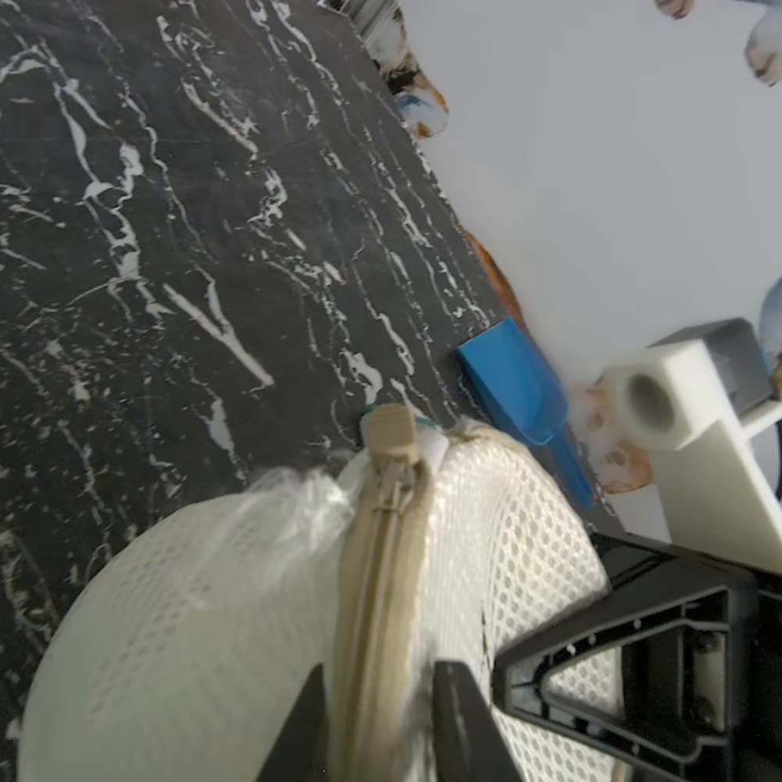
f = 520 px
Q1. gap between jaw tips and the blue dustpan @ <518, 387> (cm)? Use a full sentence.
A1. Measured at the fingertips, my distance to the blue dustpan @ <518, 387> is 44.7 cm.

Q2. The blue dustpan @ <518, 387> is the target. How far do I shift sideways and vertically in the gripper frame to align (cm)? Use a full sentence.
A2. To center the blue dustpan @ <518, 387> on the tool axis, the gripper moves 12.3 cm right and 14.1 cm down.

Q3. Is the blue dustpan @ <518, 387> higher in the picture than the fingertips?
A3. Yes.

